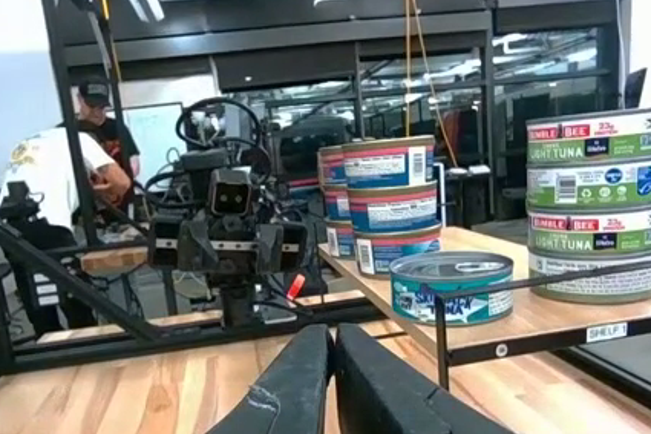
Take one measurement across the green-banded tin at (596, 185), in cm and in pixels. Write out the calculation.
Physical size ≈ 3.2 cm
Edges: (595, 164), (598, 207)
Size in pixels = sqrt((598 - 595)^2 + (207 - 164)^2) = 43 px
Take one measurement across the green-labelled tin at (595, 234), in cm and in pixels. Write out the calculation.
Physical size ≈ 3.2 cm
Edges: (595, 211), (596, 254)
Size in pixels = sqrt((596 - 595)^2 + (254 - 211)^2) = 43 px
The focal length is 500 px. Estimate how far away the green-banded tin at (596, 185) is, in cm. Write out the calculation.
Depth = focal length * physical size / size in pixels = 500 * 3.2 / 43 = 37.2 cm
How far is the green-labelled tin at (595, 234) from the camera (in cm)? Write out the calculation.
Depth = focal length * physical size / size in pixels = 500 * 3.2 / 43 = 37.2 cm
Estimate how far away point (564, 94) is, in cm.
424.8
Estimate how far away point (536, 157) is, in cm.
39.4
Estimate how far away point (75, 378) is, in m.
0.630
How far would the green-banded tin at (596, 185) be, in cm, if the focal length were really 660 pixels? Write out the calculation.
Depth = focal length * physical size / size in pixels = 660 * 3.2 / 43 = 49.1 cm
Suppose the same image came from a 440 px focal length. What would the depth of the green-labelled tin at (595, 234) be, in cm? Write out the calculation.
Depth = focal length * physical size / size in pixels = 440 * 3.2 / 43 = 32.7 cm
